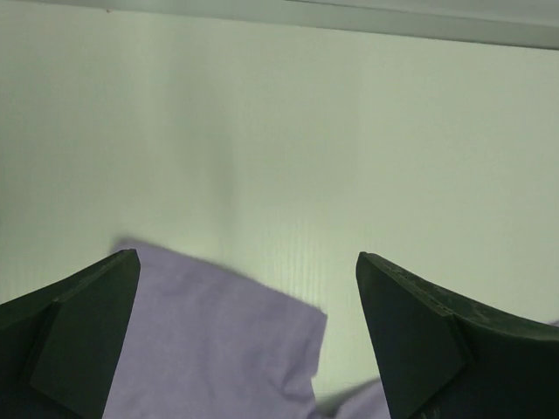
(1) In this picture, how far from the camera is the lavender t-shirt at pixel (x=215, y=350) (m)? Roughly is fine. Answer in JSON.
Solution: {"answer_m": 0.29}
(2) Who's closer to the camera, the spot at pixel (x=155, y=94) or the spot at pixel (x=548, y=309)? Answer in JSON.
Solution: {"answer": "spot at pixel (x=155, y=94)"}
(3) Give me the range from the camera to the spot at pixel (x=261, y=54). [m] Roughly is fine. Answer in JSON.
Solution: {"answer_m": 0.29}
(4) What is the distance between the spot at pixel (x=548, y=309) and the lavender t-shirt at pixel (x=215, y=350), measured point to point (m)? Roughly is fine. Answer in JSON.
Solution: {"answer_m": 0.37}
